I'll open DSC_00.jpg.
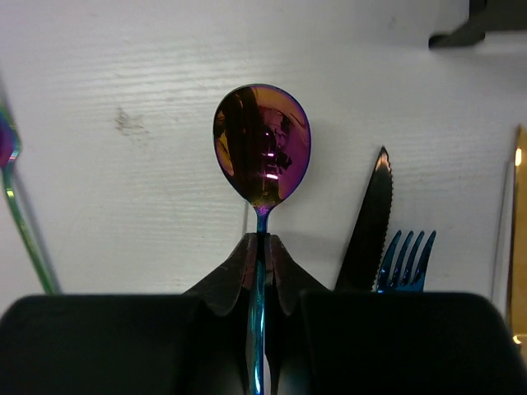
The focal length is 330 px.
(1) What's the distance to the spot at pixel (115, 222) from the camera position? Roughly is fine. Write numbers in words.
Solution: One hundred seventy-eight millimetres.
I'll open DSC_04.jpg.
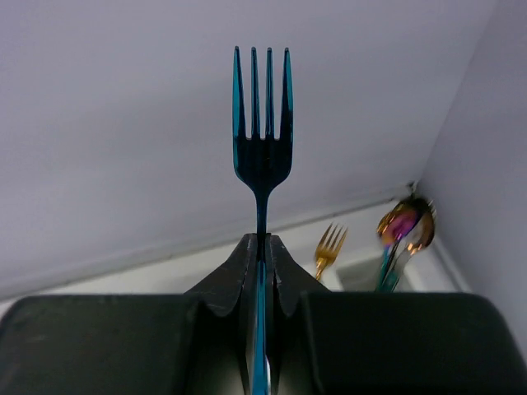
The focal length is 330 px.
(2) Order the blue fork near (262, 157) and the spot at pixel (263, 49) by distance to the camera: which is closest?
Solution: The blue fork near (262, 157).
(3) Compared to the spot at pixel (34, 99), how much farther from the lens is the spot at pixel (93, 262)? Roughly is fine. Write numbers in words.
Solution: Two hundred fifty-five millimetres.
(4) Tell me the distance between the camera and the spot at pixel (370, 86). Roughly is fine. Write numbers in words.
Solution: Three hundred ninety-five millimetres.
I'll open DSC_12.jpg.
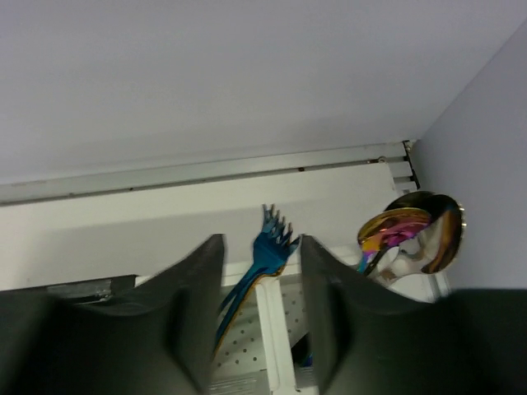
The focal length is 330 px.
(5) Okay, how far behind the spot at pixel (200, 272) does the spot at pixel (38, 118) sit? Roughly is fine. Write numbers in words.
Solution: Two hundred seven millimetres.
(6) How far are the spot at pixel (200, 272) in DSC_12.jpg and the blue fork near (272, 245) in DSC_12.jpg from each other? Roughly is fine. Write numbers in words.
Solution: One hundred nine millimetres.
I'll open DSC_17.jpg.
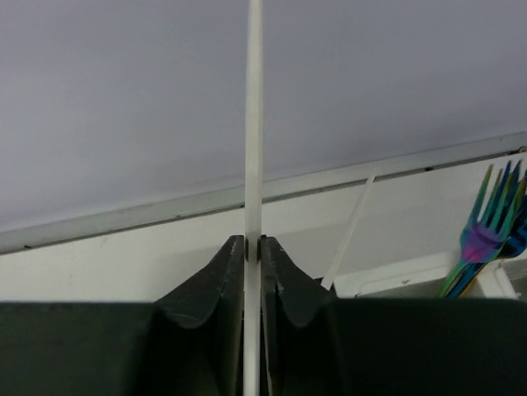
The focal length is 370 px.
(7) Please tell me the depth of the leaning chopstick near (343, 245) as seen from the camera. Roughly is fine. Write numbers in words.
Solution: Three hundred seventy-two millimetres.
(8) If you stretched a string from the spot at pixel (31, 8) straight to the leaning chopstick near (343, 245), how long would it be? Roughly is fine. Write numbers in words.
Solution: Three hundred seventeen millimetres.
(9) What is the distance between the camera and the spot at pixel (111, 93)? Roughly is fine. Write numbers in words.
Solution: Two hundred eighty-one millimetres.
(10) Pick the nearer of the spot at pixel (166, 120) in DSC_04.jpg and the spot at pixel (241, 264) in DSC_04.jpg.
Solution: The spot at pixel (241, 264) in DSC_04.jpg.
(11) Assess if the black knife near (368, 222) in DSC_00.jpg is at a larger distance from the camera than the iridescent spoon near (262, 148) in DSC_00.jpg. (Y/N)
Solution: Y.
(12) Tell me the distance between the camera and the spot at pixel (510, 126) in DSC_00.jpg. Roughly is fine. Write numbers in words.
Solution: One hundred fifty-four millimetres.
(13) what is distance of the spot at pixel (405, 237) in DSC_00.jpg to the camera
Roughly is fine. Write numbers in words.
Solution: One hundred sixty-six millimetres.
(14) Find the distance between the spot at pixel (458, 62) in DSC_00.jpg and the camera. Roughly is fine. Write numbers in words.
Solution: One hundred fifty-two millimetres.
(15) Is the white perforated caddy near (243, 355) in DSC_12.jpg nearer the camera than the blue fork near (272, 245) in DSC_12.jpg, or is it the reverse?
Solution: The blue fork.
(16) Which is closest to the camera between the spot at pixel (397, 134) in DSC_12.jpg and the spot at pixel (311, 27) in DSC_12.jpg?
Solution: The spot at pixel (311, 27) in DSC_12.jpg.
